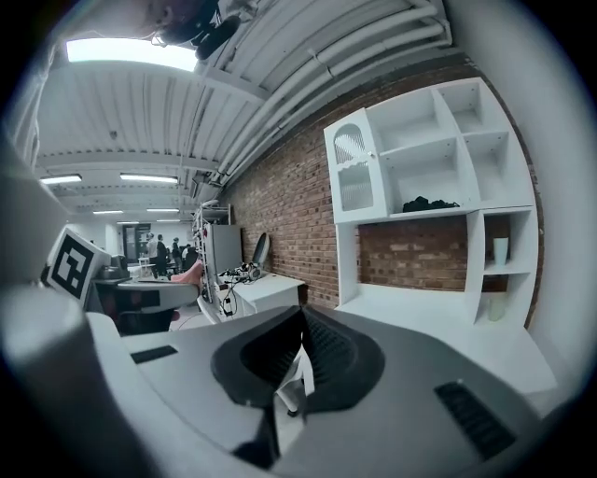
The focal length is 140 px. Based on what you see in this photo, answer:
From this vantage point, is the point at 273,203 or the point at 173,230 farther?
the point at 173,230

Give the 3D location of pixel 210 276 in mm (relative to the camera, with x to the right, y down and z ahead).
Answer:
(-1643, 711, 2241)

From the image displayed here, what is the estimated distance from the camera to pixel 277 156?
1.685 meters

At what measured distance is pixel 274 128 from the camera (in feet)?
4.745

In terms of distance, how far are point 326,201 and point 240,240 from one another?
1.796 meters

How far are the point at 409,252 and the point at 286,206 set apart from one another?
49.60 inches

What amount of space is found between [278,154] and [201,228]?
2013 millimetres

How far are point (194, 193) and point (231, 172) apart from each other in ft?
5.873

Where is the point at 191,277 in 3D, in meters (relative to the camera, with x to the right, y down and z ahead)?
(-1.883, 0.693, 2.017)

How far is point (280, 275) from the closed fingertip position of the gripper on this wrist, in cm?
165.4

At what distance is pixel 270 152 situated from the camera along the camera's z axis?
5.880 ft

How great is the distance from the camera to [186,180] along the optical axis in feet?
9.635

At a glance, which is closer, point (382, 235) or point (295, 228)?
point (382, 235)

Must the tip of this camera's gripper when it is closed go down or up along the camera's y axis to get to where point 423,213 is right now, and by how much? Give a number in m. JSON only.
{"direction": "up", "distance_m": 0.157}

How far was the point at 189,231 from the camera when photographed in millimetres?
3987

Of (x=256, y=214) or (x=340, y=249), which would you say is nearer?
(x=340, y=249)

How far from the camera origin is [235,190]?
269.8cm

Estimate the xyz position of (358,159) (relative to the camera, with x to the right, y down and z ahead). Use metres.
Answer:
(0.304, -0.416, 0.664)

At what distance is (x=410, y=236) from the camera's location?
76.2 centimetres

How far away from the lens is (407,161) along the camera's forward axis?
0.621 metres

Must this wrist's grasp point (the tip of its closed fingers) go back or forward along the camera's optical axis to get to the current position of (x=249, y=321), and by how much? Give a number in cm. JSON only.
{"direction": "back", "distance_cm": 3.1}

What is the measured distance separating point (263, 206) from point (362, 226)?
4.633ft

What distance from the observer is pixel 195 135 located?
164.3cm

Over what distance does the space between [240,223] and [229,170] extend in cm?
100.6

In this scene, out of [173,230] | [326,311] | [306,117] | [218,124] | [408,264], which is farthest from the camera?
[173,230]

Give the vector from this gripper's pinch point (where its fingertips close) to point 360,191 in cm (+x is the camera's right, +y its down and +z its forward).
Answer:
(31.5, -29.1, 57.8)

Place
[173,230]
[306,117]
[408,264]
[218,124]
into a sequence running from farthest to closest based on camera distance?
[173,230], [218,124], [306,117], [408,264]
